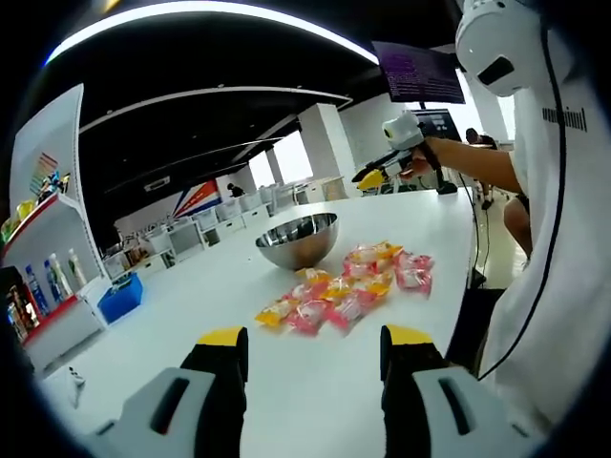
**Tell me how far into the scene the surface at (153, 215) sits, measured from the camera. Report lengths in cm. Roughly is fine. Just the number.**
519

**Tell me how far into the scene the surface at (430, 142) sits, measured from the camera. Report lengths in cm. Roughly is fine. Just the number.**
34

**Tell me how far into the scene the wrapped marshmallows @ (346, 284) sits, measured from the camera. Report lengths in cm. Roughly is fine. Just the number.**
31

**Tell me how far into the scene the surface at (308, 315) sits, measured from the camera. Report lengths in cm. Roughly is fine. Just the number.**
26

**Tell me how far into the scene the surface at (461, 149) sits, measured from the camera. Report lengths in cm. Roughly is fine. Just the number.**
31

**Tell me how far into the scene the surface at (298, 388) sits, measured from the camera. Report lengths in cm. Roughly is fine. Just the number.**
17

